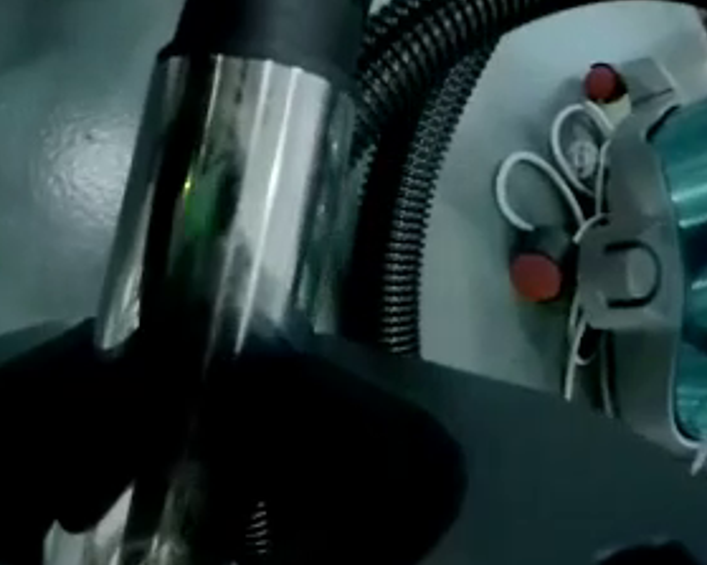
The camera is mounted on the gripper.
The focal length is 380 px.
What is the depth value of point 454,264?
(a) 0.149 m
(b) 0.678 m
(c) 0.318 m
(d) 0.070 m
c
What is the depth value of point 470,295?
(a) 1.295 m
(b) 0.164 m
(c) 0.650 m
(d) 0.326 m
d
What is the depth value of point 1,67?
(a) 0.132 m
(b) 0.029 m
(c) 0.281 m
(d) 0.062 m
a
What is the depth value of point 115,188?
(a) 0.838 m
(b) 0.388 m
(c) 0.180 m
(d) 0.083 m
c
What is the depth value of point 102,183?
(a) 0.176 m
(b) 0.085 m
a
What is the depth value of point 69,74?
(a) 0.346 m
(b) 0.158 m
b
